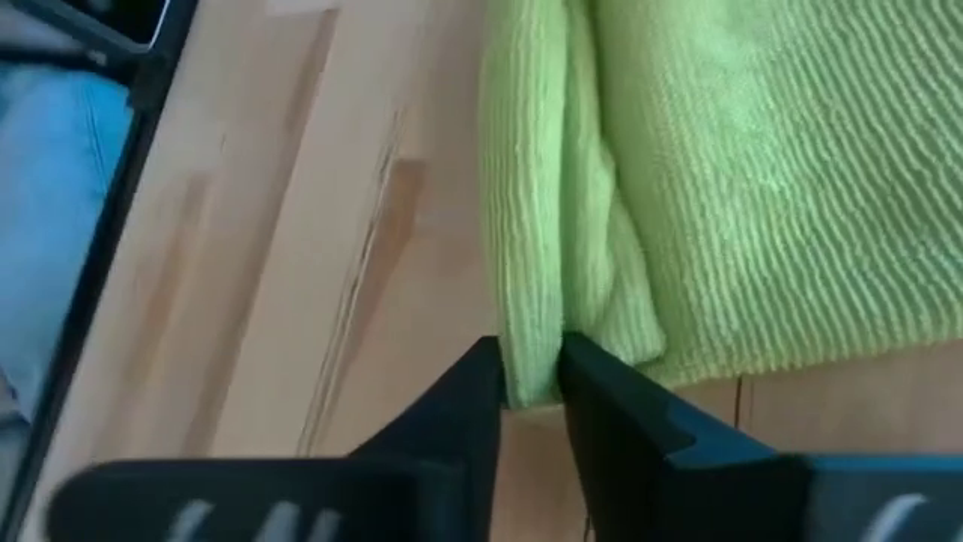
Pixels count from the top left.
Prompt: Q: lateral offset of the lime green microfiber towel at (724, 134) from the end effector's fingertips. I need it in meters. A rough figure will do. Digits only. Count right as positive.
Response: 0.04

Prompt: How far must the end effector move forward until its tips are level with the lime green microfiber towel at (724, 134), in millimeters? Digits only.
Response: 8

